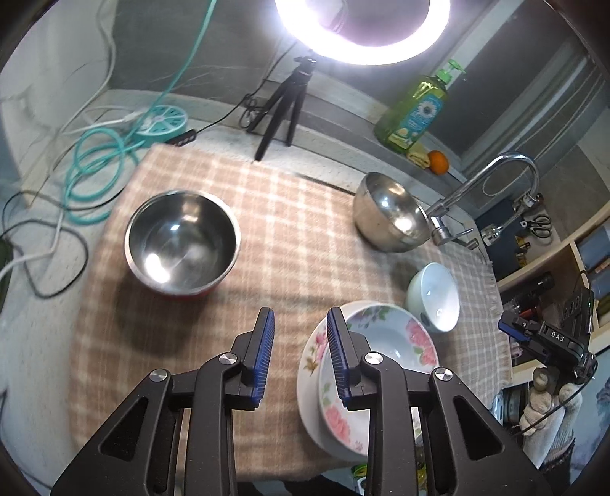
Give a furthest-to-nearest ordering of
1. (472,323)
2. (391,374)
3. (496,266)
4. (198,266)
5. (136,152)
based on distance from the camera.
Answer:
1. (496,266)
2. (472,323)
3. (136,152)
4. (198,266)
5. (391,374)

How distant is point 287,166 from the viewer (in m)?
0.435

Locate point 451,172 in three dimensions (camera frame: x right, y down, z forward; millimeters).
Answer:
(522, -279, 656)

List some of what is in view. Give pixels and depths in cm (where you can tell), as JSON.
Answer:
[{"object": "tap", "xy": [472, 182], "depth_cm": 36.8}, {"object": "checked cloth", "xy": [289, 229], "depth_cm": 31.6}, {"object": "steel bowl", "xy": [390, 213]}, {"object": "tripod", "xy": [285, 103], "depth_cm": 33.2}, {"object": "pale blue bowl", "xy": [434, 295], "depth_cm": 34.2}]

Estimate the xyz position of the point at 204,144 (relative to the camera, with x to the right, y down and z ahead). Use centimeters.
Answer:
(-17.7, -20.1, 37.5)

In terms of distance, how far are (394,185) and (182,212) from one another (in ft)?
1.125

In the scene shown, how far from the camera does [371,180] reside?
1.193 feet

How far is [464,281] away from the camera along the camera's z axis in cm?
47.2

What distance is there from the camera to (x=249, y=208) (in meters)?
0.305

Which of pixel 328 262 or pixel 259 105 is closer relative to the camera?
pixel 328 262

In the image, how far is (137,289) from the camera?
0.199m

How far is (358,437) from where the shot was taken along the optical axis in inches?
6.88

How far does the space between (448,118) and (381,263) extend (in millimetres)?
581

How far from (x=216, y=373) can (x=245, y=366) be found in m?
0.011

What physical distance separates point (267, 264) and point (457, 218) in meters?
0.719

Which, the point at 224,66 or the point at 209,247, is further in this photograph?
the point at 224,66

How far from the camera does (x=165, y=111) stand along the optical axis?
338mm

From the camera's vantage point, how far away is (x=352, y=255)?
13.41 inches
